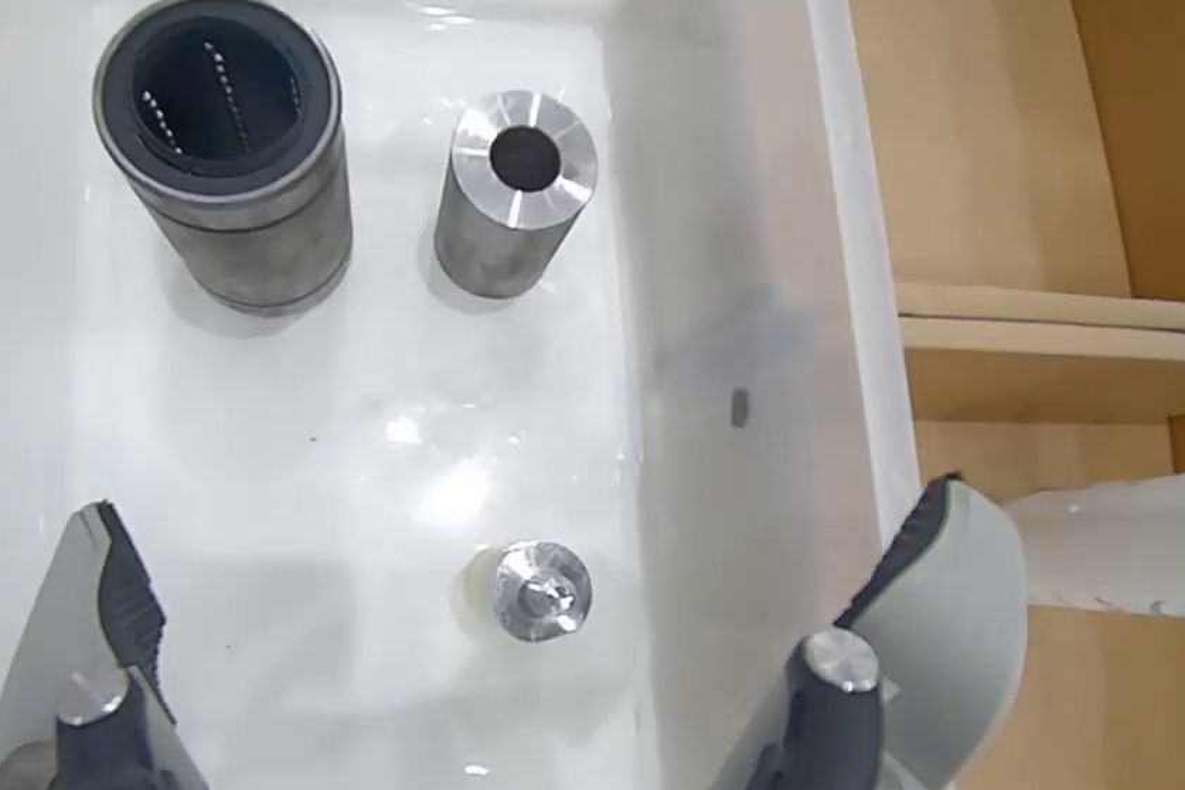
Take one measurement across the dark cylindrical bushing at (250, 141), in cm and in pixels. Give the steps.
Physical size ≈ 4.8 cm
Edges: (148, 210), (339, 82)
Size in pixels = √((339 - 148)² + (210 - 82)²) = 230 px
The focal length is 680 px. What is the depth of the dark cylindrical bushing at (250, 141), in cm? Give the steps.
Distance = focal length · physical size / size in pixels = 680 · 4.8 / 230 = 14.2 cm
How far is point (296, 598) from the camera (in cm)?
19.9
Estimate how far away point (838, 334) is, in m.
0.132
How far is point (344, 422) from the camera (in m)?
0.207
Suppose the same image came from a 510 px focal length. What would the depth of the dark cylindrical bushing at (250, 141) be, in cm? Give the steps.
Distance = focal length · physical size / size in pixels = 510 · 4.8 / 230 = 10.6 cm
